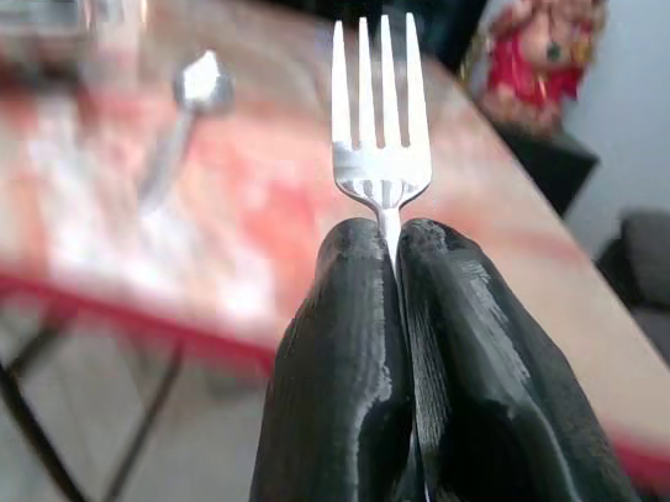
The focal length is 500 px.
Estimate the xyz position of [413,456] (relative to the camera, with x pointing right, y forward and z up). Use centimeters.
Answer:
(1.1, 6.9, -2.8)

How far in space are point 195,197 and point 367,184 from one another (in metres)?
0.145

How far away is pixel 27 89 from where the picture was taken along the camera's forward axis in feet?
0.953

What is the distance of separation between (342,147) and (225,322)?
8.2 cm

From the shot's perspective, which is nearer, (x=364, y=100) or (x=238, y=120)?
(x=364, y=100)

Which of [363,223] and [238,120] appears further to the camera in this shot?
[238,120]

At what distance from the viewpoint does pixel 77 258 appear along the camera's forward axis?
0.183m

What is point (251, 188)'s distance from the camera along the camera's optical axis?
0.859 feet

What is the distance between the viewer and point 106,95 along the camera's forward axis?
31.6 cm

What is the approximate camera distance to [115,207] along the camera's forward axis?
0.215 metres

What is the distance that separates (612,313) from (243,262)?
7.71 inches

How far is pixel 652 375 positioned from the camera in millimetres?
226

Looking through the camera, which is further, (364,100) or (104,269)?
(104,269)

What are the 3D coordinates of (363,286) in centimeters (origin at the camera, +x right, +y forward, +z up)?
(0.4, 6.9, -0.5)

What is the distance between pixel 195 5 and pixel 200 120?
0.547 metres

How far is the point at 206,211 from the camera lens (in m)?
0.232

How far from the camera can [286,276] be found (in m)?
0.207
